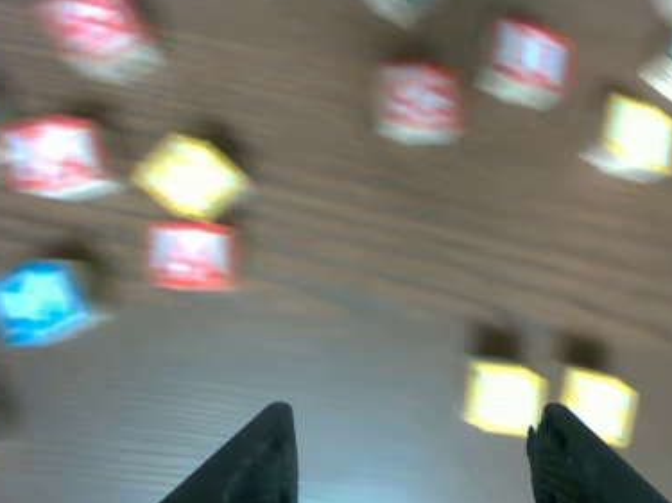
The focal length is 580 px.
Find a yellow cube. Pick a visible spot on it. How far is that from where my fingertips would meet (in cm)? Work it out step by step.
Where the fingertips would meet: at (405, 437), depth ≈ 9.5 cm
Yellow cube: at (504, 385), depth ≈ 28.4 cm
Ahead = object depth - fingertip depth = 28.4 - 9.5 = 18.9 cm
Right of the fingertips ≈ 4.7 cm
Down from the fingertips ≈ 4.2 cm
Total distance = √(ahead² + right² + down²) = √(18.9² + 4.7² + 4.2²) = 19.9 cm
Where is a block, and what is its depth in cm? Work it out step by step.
Position in the image: (185, 174)
Edges: (164, 205), (218, 151)
Size in the image = √((218 - 164)² + (205 - 151)²) = 76 px
True size ≈ 3.5 cm
Distance from the camera = focal length · true size / size in the image = 580 · 3.5 / 76 = 26.7 cm
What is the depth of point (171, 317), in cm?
29.4
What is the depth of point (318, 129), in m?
0.31
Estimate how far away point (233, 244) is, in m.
0.30
